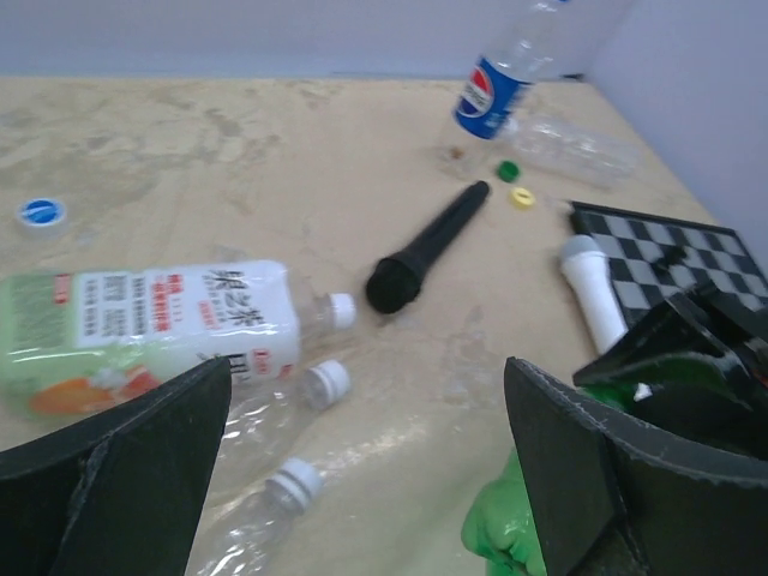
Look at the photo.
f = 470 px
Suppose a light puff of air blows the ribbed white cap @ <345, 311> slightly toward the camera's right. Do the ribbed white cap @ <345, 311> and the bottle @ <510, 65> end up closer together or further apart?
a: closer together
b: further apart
a: closer together
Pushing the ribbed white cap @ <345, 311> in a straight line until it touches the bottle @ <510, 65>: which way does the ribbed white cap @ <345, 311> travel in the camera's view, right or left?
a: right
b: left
a: right
